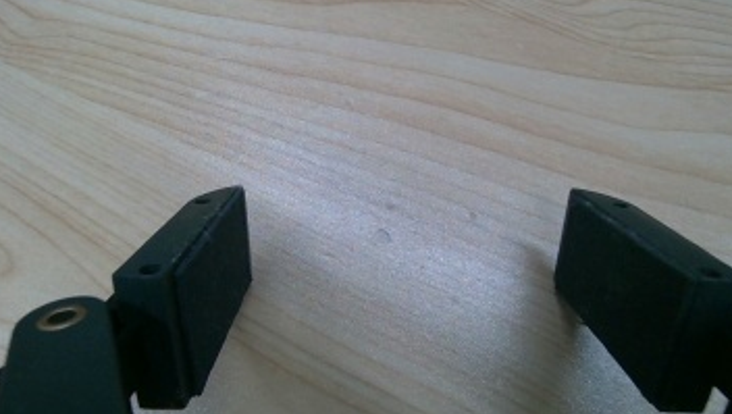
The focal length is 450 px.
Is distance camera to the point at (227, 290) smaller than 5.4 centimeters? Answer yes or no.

No

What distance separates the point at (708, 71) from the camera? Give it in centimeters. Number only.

17.2

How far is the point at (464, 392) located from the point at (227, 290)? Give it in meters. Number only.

0.075

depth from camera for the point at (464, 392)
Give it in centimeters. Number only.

12.8

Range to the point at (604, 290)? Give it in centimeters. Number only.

8.9

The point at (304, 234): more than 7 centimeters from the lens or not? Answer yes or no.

Yes

